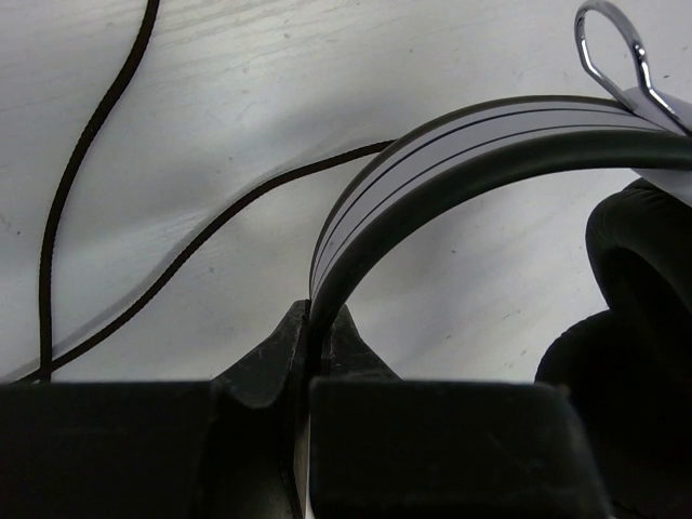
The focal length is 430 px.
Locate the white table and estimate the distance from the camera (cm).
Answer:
[216,96], 19.1 cm

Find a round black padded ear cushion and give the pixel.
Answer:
[633, 324]

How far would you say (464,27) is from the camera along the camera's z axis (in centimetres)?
22.6

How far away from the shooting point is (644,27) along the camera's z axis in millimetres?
278

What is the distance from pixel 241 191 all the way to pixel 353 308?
105 millimetres

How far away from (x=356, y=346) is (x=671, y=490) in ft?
0.42

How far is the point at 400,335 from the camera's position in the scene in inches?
11.75

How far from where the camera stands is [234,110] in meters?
0.20

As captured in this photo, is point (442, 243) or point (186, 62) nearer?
point (186, 62)

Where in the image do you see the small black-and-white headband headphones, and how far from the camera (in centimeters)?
(454, 146), 9.9 centimeters

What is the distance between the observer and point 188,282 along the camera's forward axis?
0.724 feet

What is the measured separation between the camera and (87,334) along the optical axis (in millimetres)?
210

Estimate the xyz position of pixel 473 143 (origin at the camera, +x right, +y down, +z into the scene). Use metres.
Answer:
(0.031, -0.027, 0.096)

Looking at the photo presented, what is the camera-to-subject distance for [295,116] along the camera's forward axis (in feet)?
0.69

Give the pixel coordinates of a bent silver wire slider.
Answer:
(611,49)

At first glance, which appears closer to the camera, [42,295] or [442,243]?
[42,295]

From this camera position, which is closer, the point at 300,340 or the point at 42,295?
the point at 300,340

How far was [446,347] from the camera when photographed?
1.060 ft

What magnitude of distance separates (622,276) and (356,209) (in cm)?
9.9

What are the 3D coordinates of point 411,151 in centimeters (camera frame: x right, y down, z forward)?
(1.9, -2.9, 11.1)

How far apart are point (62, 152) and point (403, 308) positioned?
211 millimetres
